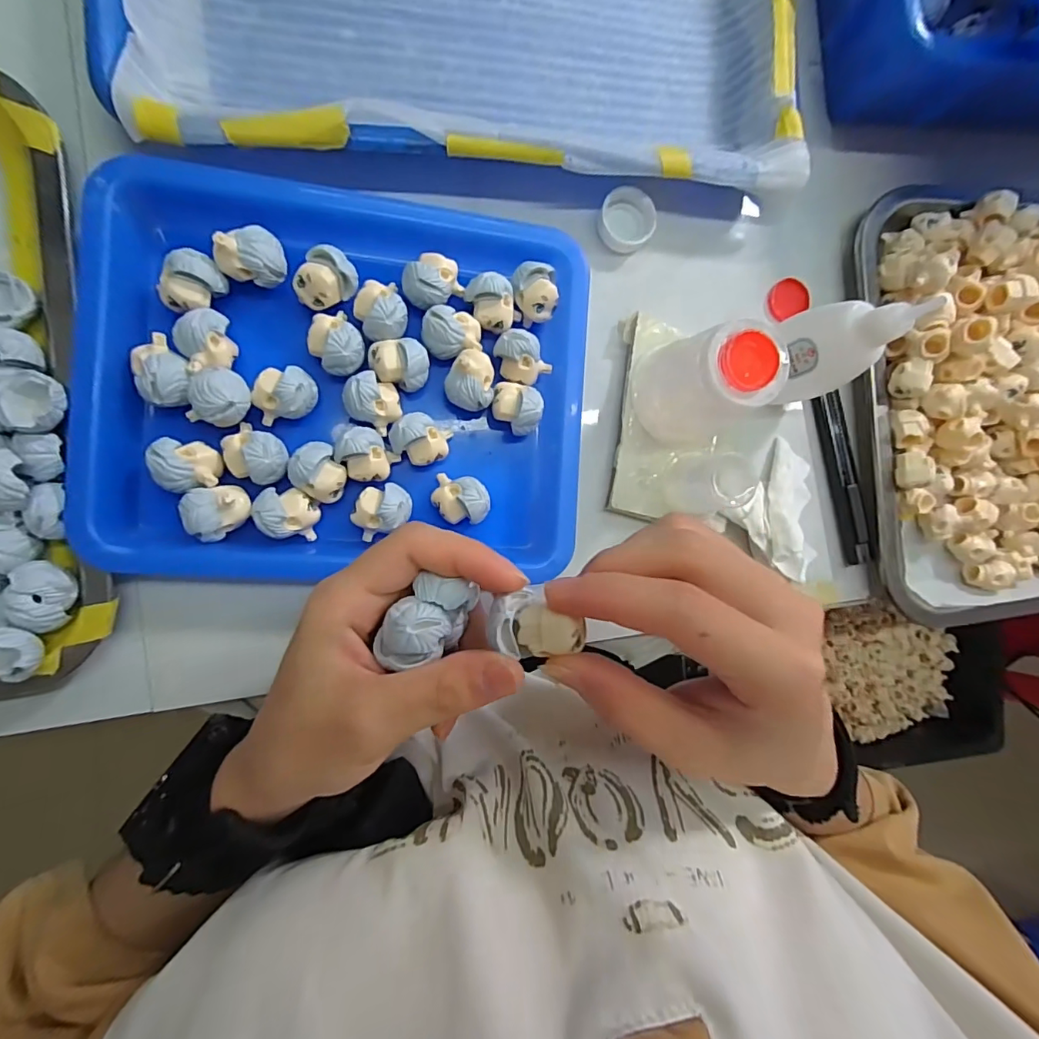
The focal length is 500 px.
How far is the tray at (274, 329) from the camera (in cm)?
23.5
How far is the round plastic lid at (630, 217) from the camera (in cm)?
27.3
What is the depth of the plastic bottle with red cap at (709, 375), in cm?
24.6
